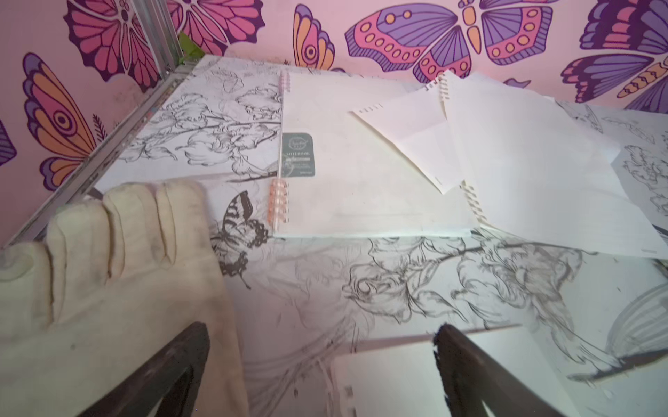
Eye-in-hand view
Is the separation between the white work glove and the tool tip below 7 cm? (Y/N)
N
